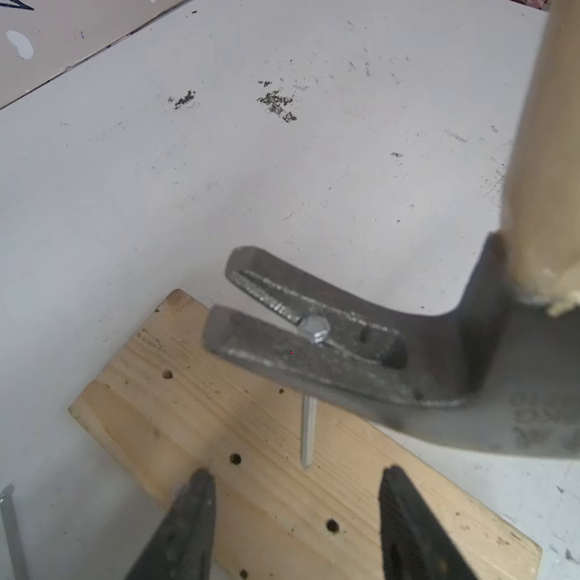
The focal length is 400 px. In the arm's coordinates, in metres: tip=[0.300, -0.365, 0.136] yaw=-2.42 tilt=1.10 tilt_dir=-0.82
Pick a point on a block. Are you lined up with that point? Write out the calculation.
Block: at (284, 537)
Going straight down, the gripper lands at: (308, 518)
Gap right in the picture: about -0.010 m
Gap up in the picture: about -0.007 m
Picture right, in the arm's axes = (cos(yaw), sin(yaw)) = (cos(-2.42), sin(-2.42)) = (-0.751, -0.661)
Picture up, in the arm's axes = (-sin(yaw), cos(yaw)) = (0.661, -0.751)
Move = gap right * picture right + gap up * picture up = -0.010 * (-0.751, -0.661) + (-0.007) * (0.661, -0.751) = (0.003, 0.012) m
Target = tip + move = (0.300, -0.365) + (0.003, 0.012) = (0.303, -0.353) m
Length of the move = sqrt(0.003^2 + 0.012^2) = 0.012 m
Lined up (within 0.02 m)? 0.012 < 0.02, so yes
